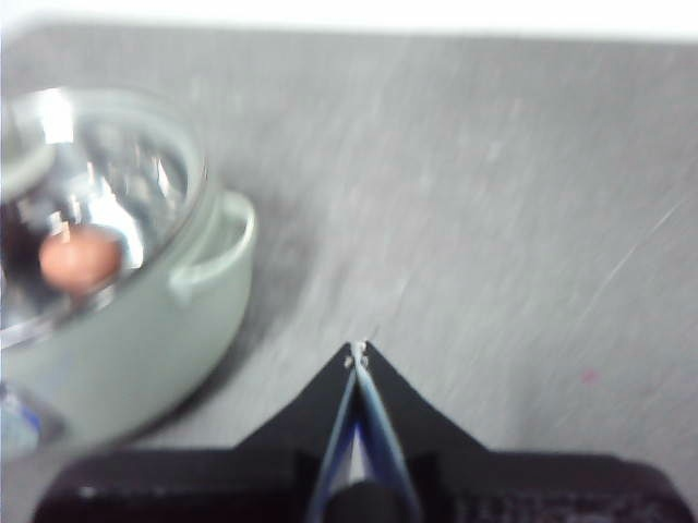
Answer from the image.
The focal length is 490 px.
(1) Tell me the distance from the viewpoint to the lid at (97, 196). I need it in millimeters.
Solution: Its depth is about 406 millimeters.
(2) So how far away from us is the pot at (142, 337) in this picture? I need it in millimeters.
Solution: It's 288 millimeters away.
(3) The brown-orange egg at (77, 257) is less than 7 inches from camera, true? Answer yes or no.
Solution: No.
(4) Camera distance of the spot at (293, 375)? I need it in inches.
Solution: It's roughly 14.8 inches from the lens.
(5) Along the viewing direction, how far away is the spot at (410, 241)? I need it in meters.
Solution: 0.453 meters, roughly.
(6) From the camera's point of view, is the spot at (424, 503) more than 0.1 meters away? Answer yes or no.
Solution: No.
